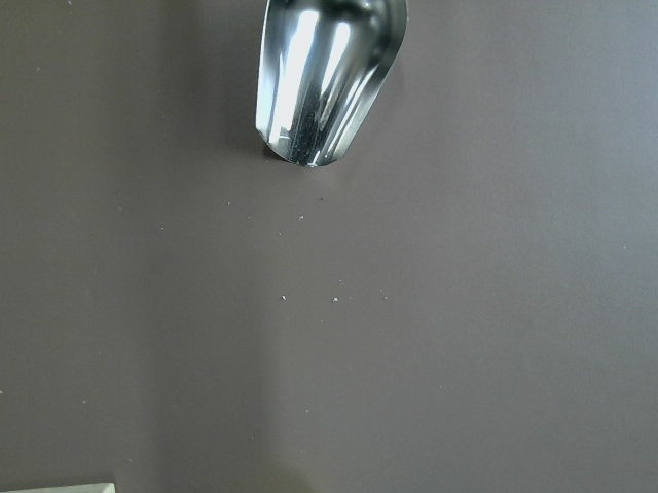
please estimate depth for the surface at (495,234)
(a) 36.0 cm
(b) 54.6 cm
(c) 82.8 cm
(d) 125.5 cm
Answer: a
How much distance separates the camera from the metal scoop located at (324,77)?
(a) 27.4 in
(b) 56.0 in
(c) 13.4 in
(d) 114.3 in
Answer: c
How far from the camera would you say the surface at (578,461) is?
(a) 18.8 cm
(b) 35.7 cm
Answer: b
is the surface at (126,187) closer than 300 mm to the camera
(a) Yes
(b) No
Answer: b
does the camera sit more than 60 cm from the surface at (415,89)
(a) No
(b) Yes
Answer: a
